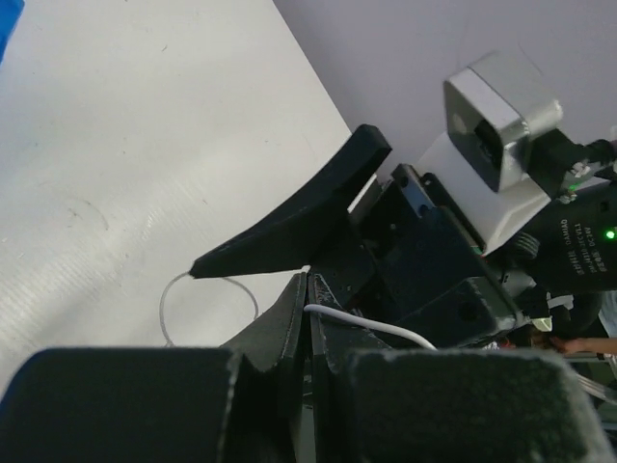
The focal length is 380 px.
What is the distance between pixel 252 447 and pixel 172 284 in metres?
0.385

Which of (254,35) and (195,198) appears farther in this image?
(254,35)

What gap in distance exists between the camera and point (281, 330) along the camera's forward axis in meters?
0.088

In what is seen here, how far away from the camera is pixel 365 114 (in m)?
0.758

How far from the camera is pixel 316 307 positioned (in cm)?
10.4

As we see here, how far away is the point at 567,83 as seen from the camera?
0.577 meters

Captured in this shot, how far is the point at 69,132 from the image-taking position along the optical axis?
36.1cm

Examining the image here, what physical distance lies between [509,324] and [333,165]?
4.43 inches

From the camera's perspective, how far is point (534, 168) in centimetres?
14.8

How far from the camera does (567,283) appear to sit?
199 mm

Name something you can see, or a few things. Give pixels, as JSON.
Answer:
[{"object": "thin white wire", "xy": [371, 326]}]

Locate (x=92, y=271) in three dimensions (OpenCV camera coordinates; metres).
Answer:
(-0.202, 0.031, 0.347)

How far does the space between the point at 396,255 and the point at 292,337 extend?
0.114 m

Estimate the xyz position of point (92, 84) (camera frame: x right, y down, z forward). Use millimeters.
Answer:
(-227, -159, 389)

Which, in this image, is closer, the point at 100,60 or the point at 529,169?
the point at 529,169

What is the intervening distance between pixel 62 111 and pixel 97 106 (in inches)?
1.42

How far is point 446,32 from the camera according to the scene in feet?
2.014

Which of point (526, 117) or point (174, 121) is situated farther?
point (174, 121)
